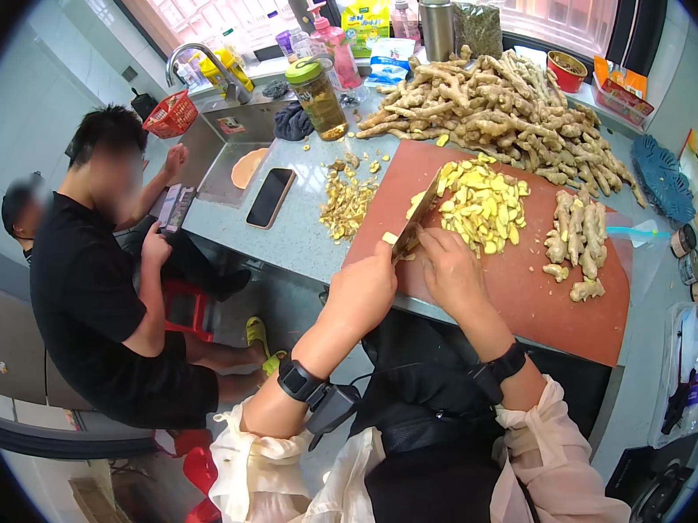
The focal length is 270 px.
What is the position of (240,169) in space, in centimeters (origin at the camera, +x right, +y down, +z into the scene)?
(-39.9, -33.5, 88.2)

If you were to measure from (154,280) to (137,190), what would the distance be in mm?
314

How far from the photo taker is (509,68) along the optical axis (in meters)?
0.439

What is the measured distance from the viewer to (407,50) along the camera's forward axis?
0.542 meters

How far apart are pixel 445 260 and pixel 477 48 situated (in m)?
0.598

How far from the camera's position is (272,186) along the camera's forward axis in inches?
22.57

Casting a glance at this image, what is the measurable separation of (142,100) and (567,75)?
6.158 ft

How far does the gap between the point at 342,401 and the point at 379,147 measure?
1.584 feet

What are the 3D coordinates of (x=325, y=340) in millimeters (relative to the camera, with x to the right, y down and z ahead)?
(-25, 84, 276)

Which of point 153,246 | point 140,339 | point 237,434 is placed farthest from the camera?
point 153,246

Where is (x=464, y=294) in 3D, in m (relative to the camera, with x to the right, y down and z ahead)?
(0.153, 0.045, 0.329)

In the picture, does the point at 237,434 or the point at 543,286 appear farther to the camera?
the point at 543,286

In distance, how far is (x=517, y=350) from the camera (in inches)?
11.71

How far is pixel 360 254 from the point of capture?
0.449m

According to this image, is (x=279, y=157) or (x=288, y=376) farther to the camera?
(x=279, y=157)

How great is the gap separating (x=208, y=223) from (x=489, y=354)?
67.5 centimetres

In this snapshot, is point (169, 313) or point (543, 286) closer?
point (543, 286)

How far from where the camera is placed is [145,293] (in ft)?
1.621

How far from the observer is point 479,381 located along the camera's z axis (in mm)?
287

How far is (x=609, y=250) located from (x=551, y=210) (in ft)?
0.465

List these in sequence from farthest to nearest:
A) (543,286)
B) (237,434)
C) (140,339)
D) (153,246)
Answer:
(153,246)
(140,339)
(543,286)
(237,434)

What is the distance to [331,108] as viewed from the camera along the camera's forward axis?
0.510 m

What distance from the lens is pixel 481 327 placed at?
313mm
